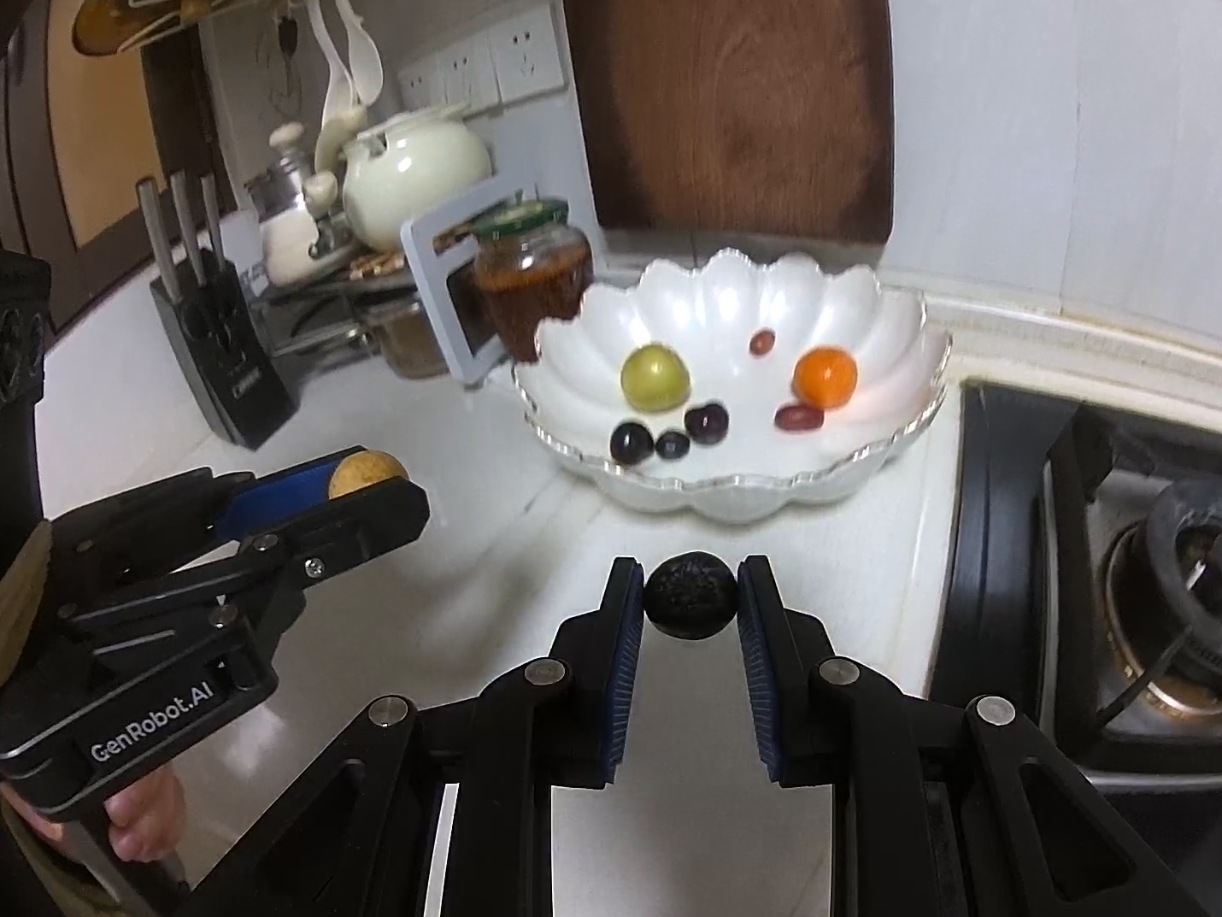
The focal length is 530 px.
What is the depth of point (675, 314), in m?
0.435
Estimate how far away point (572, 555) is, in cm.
29.4
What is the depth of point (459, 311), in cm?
41.5
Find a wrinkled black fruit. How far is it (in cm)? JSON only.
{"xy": [689, 591], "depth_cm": 11.4}
